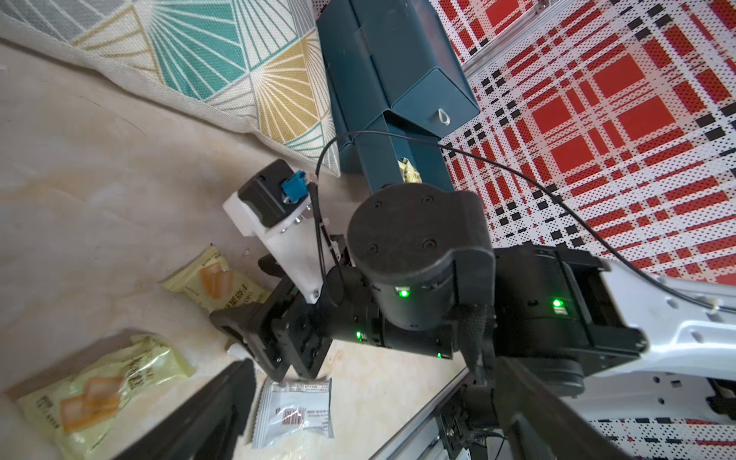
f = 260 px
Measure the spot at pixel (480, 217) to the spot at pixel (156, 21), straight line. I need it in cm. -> approx. 25.9 centimetres
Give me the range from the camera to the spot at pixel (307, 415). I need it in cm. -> approx. 25.4 centimetres
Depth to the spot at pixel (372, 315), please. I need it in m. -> approx. 0.184 metres
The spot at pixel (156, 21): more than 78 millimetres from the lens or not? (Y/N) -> Y
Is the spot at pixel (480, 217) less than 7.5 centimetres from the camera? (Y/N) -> N
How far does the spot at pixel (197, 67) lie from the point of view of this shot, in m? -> approx. 0.216 metres
